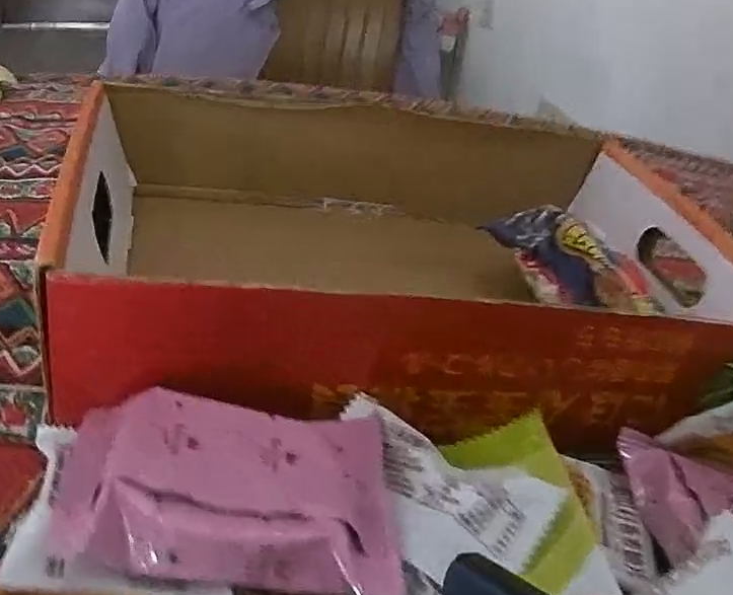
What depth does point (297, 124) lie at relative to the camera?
431 millimetres

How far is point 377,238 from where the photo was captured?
43.8 centimetres

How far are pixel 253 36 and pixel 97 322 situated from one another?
42.16 inches

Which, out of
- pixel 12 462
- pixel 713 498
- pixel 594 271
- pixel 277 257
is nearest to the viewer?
pixel 12 462

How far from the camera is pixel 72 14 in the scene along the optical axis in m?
4.217

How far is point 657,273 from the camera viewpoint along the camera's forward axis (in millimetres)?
415

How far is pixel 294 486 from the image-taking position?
0.201 m

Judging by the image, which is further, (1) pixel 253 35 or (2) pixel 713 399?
(1) pixel 253 35

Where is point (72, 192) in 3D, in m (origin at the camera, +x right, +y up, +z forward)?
(-0.107, 0.041, 0.263)

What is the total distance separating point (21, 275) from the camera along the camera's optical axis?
0.333m

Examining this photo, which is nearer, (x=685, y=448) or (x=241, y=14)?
(x=685, y=448)

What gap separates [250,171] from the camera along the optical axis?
1.441 feet

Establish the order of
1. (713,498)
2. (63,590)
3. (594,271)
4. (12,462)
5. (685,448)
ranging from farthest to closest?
1. (594,271)
2. (685,448)
3. (713,498)
4. (12,462)
5. (63,590)

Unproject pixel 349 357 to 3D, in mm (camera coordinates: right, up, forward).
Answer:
(-6, -19, 246)

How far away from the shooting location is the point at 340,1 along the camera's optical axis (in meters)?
1.211

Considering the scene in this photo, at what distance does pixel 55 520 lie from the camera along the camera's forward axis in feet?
0.589

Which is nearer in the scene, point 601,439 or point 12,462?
point 12,462

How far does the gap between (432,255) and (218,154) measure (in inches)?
5.34

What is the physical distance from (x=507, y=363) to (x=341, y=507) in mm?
91

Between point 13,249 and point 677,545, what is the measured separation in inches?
12.90

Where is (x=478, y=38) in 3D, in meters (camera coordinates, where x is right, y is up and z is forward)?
(0.334, 0.725, 2.036)

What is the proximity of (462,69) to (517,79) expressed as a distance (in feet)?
1.152

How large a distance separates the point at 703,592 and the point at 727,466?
0.100m
